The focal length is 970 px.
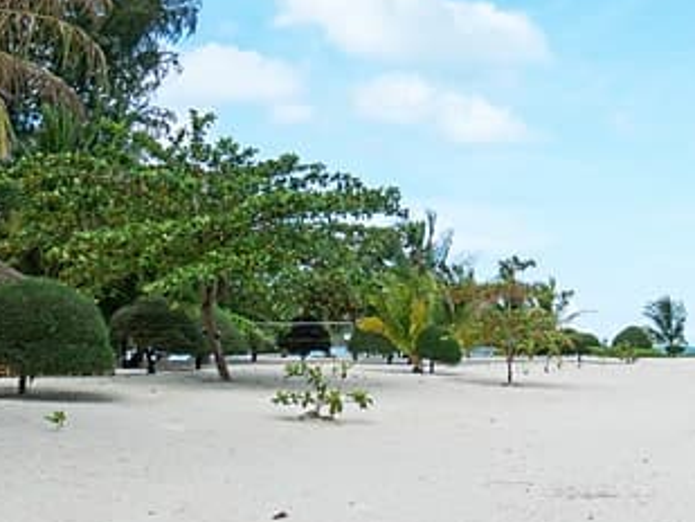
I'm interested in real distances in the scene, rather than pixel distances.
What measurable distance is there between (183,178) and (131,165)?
1083 millimetres

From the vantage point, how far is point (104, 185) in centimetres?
1462

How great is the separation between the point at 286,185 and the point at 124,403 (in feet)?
15.6

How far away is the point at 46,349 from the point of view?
1175cm

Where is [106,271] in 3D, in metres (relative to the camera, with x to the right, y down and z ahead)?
(-3.70, 0.13, 14.80)

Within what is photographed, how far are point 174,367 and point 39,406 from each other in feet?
40.5

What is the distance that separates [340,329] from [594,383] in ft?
25.6

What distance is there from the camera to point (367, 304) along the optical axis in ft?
72.6

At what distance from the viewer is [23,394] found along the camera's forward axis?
42.5 feet

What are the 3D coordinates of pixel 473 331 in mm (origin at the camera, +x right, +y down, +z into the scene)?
(3094, 1703, 24275)

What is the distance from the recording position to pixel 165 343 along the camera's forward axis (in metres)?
18.8

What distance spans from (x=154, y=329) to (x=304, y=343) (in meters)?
13.5

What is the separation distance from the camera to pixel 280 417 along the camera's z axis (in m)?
12.1

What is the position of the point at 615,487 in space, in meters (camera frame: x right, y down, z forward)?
(2.14, 1.79, 7.96)

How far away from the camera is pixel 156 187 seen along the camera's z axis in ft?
48.0

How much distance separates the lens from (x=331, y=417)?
1228 centimetres

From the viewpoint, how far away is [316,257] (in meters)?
16.4
